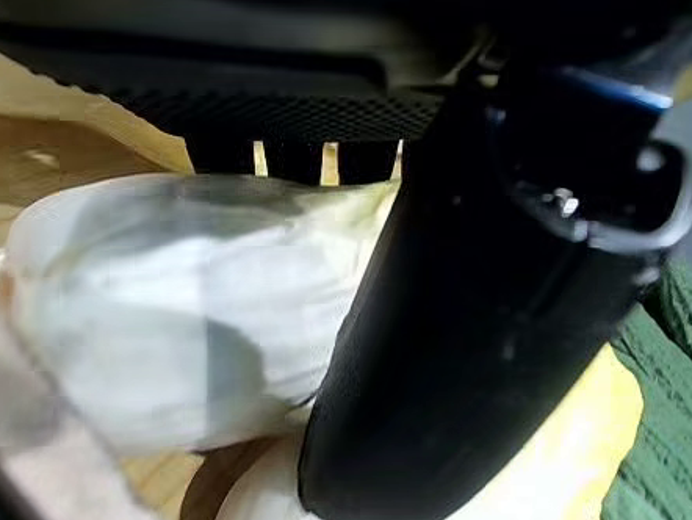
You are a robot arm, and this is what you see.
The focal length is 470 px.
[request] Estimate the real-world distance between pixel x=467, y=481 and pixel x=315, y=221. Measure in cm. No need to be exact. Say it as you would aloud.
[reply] six centimetres
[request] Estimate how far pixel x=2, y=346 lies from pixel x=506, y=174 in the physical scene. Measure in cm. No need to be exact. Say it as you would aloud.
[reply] eight centimetres
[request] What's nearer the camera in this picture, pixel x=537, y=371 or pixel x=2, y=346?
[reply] pixel x=537, y=371
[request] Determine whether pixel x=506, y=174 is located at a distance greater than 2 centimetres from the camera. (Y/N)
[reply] Y
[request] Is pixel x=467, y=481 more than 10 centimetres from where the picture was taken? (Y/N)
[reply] N
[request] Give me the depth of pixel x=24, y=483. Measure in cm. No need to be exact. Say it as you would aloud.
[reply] seven centimetres
